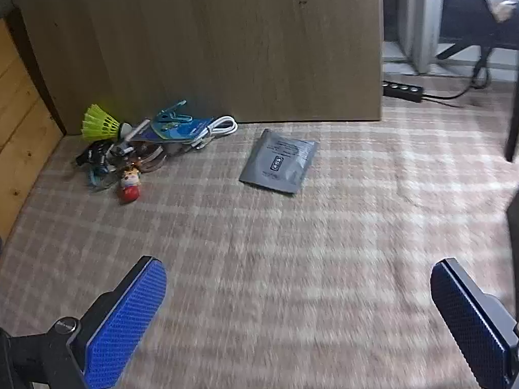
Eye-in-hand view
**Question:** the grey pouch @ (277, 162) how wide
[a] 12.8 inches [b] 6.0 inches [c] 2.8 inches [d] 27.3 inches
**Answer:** c

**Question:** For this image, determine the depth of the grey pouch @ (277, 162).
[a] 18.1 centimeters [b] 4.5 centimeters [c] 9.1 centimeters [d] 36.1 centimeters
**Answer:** d

